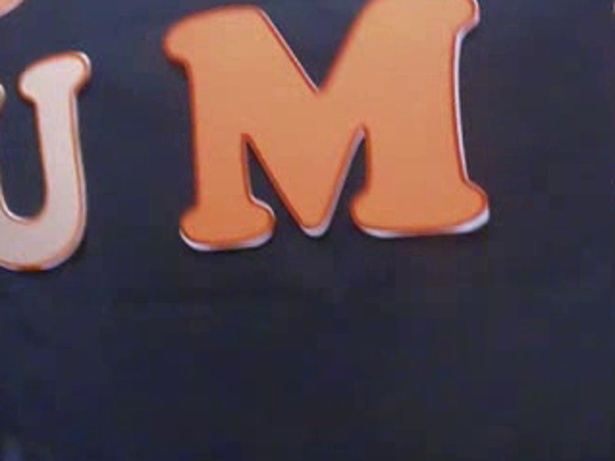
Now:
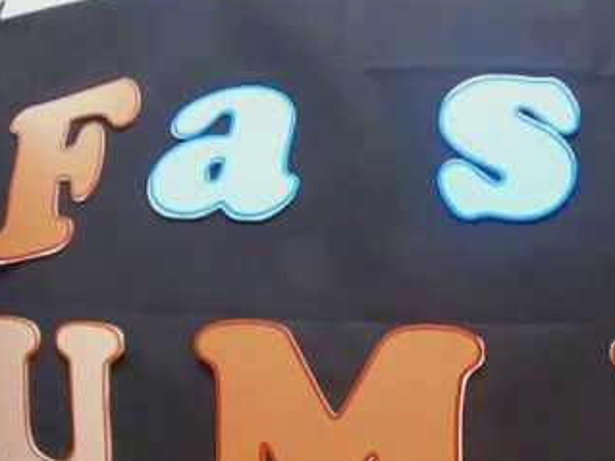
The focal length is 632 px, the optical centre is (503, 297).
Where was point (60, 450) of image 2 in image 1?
[33, 204]
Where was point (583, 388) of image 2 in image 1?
[587, 48]
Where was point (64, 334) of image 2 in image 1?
[28, 78]
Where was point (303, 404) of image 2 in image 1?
[284, 84]
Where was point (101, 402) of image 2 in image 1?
[70, 136]
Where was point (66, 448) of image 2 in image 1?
[39, 200]
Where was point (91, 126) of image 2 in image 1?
out of view
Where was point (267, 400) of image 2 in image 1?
[244, 87]
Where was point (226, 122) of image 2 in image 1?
out of view
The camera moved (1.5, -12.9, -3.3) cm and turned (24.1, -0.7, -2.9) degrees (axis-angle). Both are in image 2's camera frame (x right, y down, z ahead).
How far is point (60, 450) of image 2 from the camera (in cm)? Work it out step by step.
In image 1: (33, 204)
Lens distortion: too large to triangulate
Depth by eye ~ 69.1 cm
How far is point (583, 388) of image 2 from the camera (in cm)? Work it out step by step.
In image 1: (587, 48)
Lens distortion: too large to triangulate
Depth by eye ~ 75.2 cm
